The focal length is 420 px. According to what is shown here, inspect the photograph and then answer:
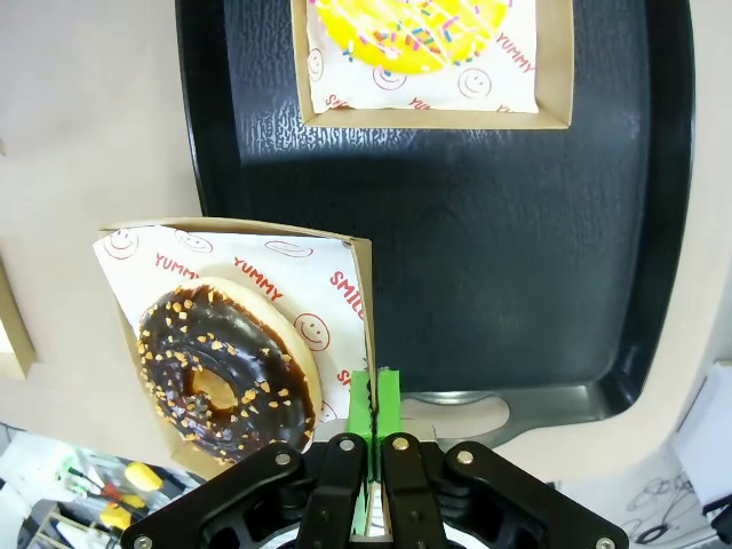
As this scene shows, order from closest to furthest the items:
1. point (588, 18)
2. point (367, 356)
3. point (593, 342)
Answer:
point (367, 356)
point (588, 18)
point (593, 342)

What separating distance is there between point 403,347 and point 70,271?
10.87 inches

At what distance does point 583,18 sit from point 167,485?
0.820 metres

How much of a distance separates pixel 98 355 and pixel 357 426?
317 millimetres

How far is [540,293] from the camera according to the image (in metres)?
0.251

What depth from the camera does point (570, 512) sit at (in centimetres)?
7.1

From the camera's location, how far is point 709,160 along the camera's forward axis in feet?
0.667

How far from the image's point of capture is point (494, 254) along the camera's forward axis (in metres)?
0.242

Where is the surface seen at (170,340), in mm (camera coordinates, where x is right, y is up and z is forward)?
(-76, -21, 144)

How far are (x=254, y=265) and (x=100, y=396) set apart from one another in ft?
1.077

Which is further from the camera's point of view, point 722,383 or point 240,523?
point 722,383

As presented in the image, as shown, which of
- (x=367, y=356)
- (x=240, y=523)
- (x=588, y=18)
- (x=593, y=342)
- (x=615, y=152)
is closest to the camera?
(x=240, y=523)

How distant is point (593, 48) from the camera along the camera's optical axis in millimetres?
184

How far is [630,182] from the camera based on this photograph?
0.214 meters

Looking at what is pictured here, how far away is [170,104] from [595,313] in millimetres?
309

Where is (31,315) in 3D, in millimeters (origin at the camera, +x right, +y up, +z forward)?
(-334, -31, 310)

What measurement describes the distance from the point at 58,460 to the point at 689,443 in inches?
80.26

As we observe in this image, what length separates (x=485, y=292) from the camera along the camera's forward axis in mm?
253

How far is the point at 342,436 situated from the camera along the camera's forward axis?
0.348 ft

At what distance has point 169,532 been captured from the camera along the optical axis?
0.069 meters

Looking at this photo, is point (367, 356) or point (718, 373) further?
point (718, 373)

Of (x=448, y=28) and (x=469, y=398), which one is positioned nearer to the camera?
(x=448, y=28)

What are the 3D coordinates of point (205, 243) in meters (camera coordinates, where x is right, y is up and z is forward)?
(-0.058, 0.014, 0.137)
